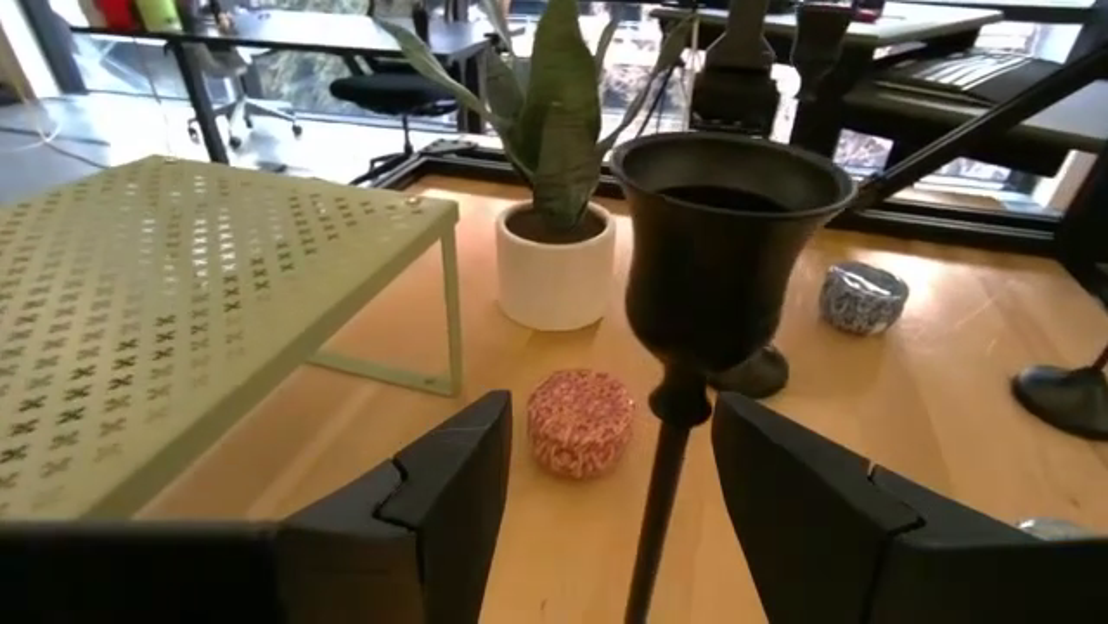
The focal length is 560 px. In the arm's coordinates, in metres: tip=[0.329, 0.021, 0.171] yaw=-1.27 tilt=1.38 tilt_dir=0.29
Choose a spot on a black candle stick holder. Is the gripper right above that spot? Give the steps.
Black candle stick holder: pixel (702, 286)
Going straight down, the gripper lands at: (610, 415)
Error right in the picture ≈ 0.010 m
Error up in the picture ≈ -0.009 m (measured parallel to the ground, though from here the point appears above the landing spot)
Picture right, in the arm's axes = (cos(yaw), sin(yaw)) = (cos(-1.27), sin(-1.27)) = (0.296, -0.955)
Picture up, in the arm's axes = (-sin(yaw), cos(yaw)) = (0.955, 0.296)
Move = error right * picture right + error up * picture up = 0.010 * (0.296, -0.955) + (-0.009) * (0.955, 0.296) = (-0.006, -0.012) m
Target = tip + move = (0.329, 0.021) + (-0.006, -0.012) = (0.323, 0.009) m
Distance to move = sqrt((-0.006)^2 + (-0.012)^2) = 0.013 m
Lined up (within 0.02 m)? 0.013 < 0.02, so yes
